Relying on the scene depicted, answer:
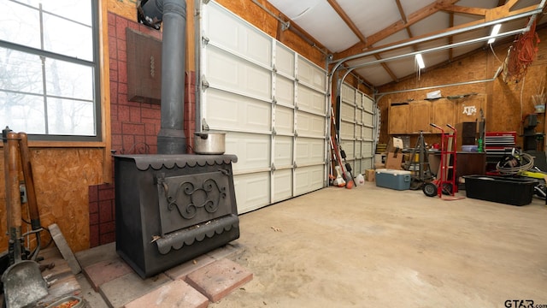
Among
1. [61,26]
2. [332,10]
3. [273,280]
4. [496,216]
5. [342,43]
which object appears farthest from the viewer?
[342,43]

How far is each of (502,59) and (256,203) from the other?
343 inches

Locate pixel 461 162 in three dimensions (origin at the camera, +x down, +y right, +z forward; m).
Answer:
(0.22, 4.70, 5.55)

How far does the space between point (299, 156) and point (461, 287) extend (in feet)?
10.6

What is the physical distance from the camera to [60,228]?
6.48ft

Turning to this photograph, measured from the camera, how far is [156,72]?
247 cm

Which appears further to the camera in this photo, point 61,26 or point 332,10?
point 332,10

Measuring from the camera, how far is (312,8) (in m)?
4.06

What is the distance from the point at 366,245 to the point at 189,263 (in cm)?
175

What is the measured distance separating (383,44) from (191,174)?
5.75m

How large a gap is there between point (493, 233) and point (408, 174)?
2.86 meters

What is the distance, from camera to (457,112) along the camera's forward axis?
7.25 m

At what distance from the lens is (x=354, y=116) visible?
23.2 ft

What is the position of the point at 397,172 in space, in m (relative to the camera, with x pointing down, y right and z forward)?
(0.46, 3.09, 5.52)

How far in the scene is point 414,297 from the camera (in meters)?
1.52

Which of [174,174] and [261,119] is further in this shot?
[261,119]

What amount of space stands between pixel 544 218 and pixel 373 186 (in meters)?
3.04

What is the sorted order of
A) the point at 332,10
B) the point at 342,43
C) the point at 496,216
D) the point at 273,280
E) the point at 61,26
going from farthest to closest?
the point at 342,43 > the point at 332,10 > the point at 496,216 > the point at 61,26 > the point at 273,280

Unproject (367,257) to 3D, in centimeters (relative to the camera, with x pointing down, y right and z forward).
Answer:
(96, 88, 207)

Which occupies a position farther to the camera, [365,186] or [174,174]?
[365,186]

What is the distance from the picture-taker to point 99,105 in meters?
2.18

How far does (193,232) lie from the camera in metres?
1.82

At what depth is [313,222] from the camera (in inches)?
119
